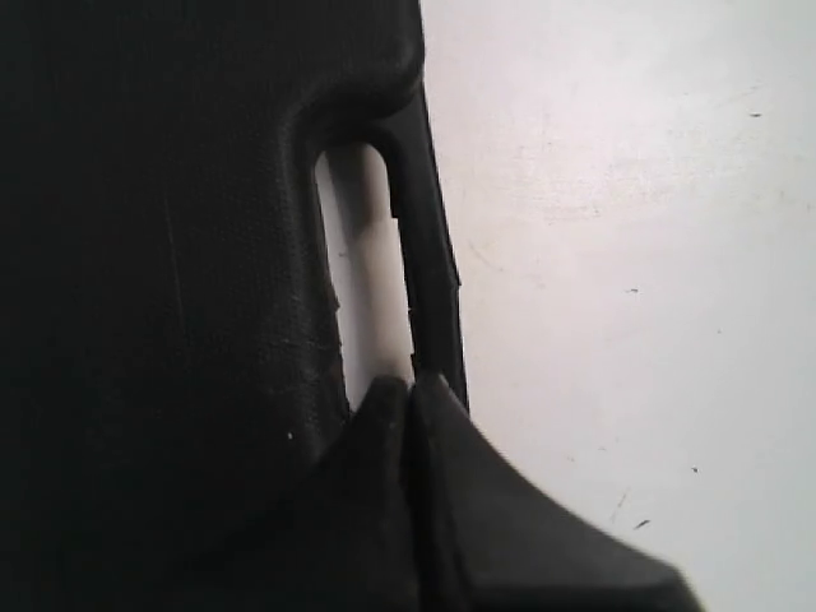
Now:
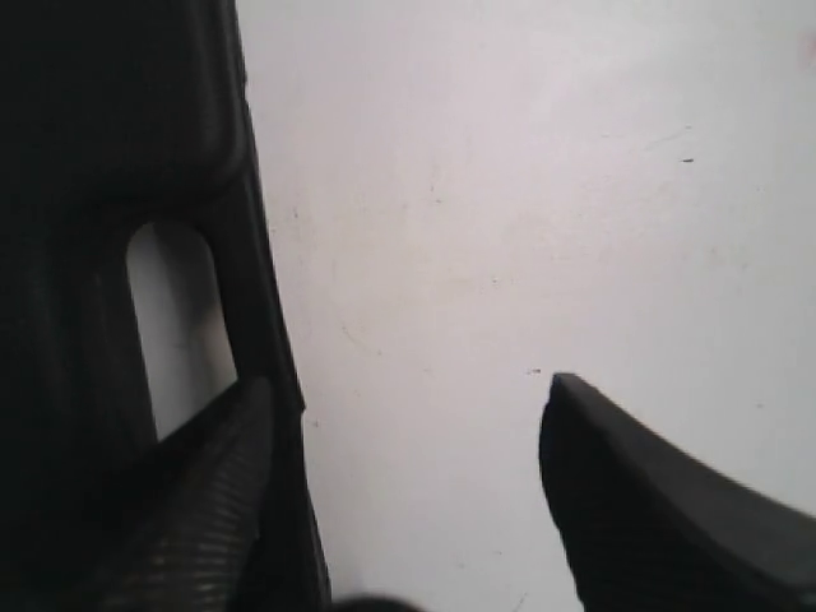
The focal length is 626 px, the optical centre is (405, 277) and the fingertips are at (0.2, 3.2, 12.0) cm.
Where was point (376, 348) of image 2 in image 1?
[499, 265]
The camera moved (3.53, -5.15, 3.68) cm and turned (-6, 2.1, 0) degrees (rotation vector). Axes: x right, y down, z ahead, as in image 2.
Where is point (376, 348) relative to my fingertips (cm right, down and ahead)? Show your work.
Same point in image 1: (499, 265)
Lens distortion: small
Without the rotation = (499, 265) rotated by (6, -2.1, 0) degrees = (476, 199)
Parallax in y = 199 − 348 = -149 px
Pixels from centre = 199 − 277 = -78 px
Depth = (focal length × move down − pixels from centre × move ahead) ÷ parallax = (626 × (-5.15) − (-78) × 3.68) ÷ (-149) = (-3223.9 − (-287.04)) ÷ (-149) = -2936.86 ÷ (-149) = 19.7 cm
Right of the camera = (x − centre x) × depth ÷ focal length = (376 − 405) × 19.7 ÷ 626 = -0.9 cm
Down from the camera = (y − centre y) × depth ÷ focal length = (348 − 277) × 19.7 ÷ 626 = 2.2 cm
From the fingertips = (right, down, depth) − fingertips = (-0.9, 2.2, 19.7) − (0.2, 3.2, 12.0) = (-1.1, -1.0, 7.7) cm
If I closed now, would that point be between the fingertips? no
